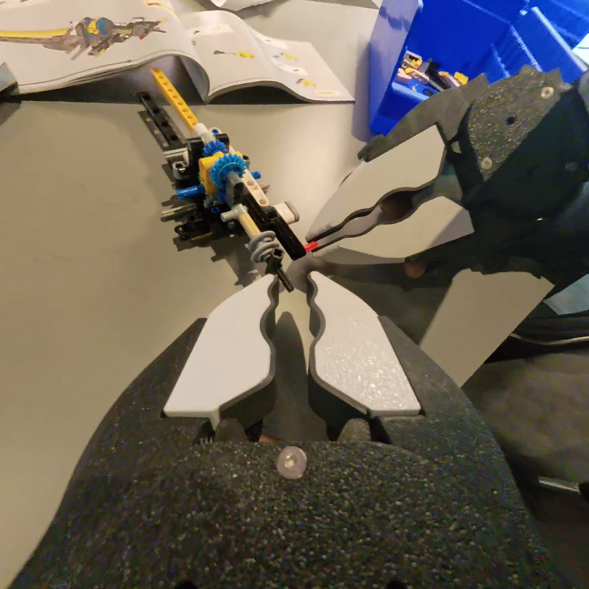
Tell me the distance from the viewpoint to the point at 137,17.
8.3 inches

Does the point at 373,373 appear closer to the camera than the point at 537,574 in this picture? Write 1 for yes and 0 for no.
0

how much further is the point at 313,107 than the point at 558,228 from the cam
1.9 inches

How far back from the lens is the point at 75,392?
4.9 inches

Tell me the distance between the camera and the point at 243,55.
10.1 inches

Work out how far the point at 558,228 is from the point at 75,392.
15.6 inches

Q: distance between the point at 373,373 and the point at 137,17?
13.1 inches

